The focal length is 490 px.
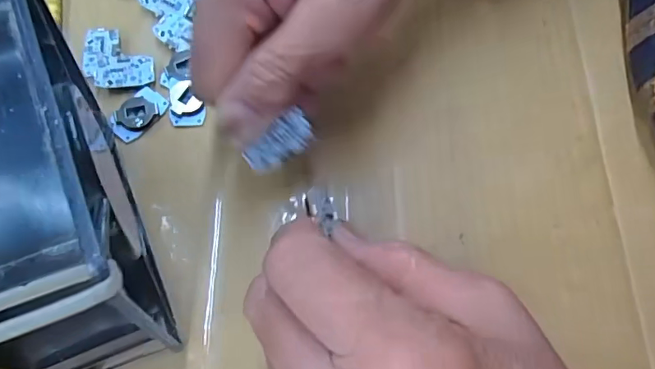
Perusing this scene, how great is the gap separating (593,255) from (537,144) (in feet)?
0.19

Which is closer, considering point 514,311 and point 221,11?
point 514,311

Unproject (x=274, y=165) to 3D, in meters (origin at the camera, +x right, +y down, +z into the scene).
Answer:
(-0.023, -0.008, 0.204)

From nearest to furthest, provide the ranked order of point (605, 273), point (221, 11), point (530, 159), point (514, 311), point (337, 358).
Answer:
point (337, 358)
point (514, 311)
point (221, 11)
point (605, 273)
point (530, 159)

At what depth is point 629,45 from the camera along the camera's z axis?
0.26 m

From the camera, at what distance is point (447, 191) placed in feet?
0.79

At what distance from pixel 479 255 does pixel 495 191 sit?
0.114 ft

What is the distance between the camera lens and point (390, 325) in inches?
4.66

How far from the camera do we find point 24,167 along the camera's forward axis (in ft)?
0.36

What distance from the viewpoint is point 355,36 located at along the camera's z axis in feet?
0.57

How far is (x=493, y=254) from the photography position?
224mm

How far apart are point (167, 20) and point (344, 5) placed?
133mm

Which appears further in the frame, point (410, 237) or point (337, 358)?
point (410, 237)

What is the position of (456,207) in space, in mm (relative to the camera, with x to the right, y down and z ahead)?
(61, 11, 236)

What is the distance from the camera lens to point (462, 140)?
249 mm

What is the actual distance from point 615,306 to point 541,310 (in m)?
0.03

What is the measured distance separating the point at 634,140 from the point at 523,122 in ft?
0.18

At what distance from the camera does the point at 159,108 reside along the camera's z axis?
9.61 inches

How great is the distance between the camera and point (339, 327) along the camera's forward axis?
0.12 meters

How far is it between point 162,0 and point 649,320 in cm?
28.9

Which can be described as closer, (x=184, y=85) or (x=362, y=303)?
(x=362, y=303)

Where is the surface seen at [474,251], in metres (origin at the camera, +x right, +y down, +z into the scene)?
(0.067, 0.031, 0.224)

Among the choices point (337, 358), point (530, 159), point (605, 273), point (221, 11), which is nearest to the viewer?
point (337, 358)
